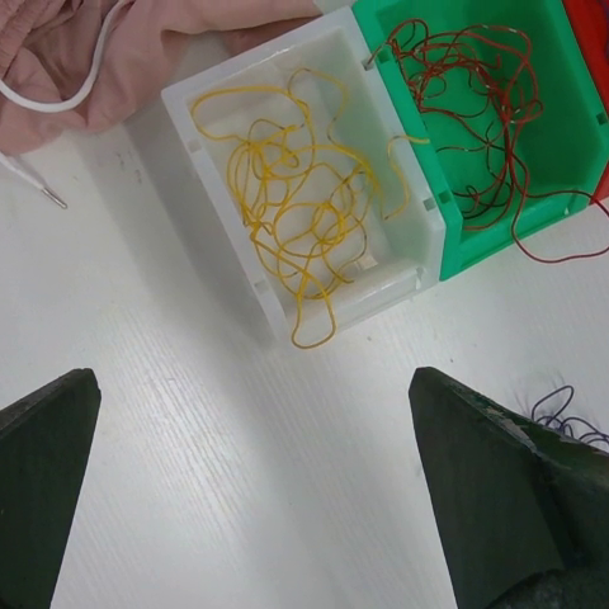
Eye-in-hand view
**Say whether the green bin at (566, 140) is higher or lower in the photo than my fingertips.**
Higher

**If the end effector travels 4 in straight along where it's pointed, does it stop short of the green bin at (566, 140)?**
Yes

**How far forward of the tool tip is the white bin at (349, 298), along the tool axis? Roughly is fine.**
~15 cm

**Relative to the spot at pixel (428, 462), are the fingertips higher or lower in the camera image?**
Higher

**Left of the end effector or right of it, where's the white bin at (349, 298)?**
Right

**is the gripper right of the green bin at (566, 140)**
No

